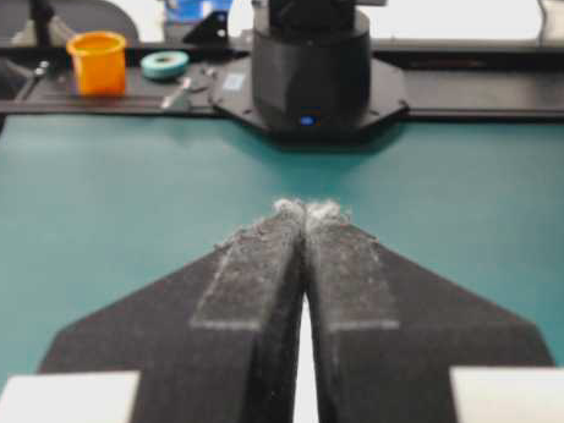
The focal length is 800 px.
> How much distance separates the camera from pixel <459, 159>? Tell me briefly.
Approximately 29.5 inches.
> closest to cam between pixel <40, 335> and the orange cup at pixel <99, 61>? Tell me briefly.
Pixel <40, 335> is the nearer one.
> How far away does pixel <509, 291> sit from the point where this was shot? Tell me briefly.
23.0 inches from the camera.
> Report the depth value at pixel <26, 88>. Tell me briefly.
The camera is 34.6 inches from pixel <26, 88>.
